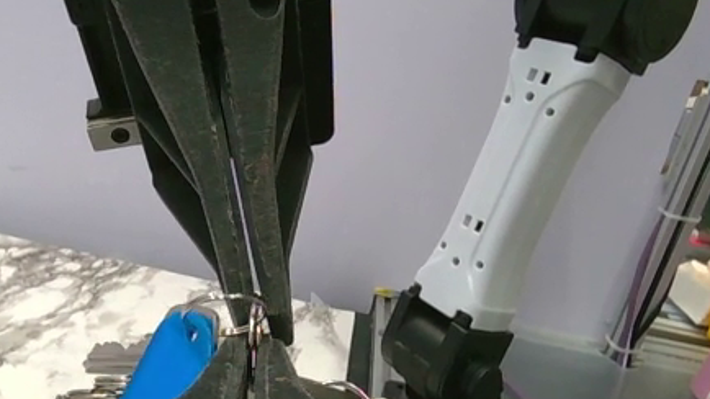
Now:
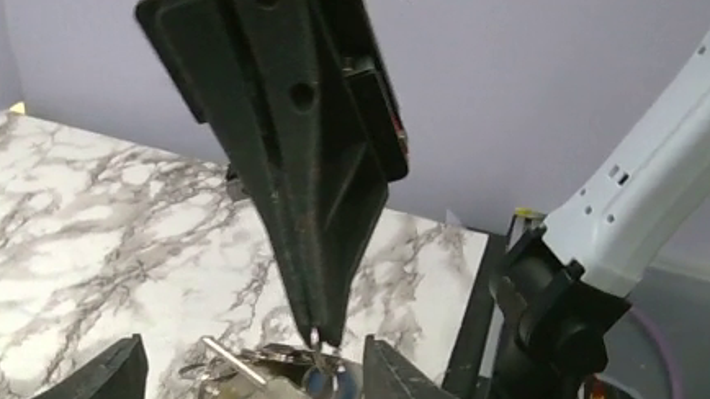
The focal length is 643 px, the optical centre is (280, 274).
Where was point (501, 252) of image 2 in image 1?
[369, 327]
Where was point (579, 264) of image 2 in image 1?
[465, 313]
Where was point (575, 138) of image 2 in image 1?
[425, 219]
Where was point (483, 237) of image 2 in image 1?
[350, 315]
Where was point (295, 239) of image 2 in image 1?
moved
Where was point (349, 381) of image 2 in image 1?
moved
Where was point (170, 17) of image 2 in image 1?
moved
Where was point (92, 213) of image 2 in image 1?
out of view
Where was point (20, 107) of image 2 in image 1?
out of view
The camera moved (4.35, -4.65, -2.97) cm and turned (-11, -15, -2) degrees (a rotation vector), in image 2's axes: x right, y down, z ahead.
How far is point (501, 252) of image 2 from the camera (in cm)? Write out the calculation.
In image 1: (369, 327)
Lens distortion: small
Without the rotation = (369, 327) rotated by (11, 15, 2) degrees = (552, 208)
Shift in x = 552 - 501 = 51 px
Pixels from centre = 552 - 280 = 272 px
Depth = (focal length * move right - pixels from centre * move ahead) / shift = (643 * 4.35 - 272 * (-2.97)) / 51 = (2797.05 - (-807.84)) / 51 = 3604.89 / 51 = 70.7 cm
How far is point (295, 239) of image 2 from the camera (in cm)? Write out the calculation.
In image 1: it moved, so can't triangulate
Depth by eye ~ 21.0 cm
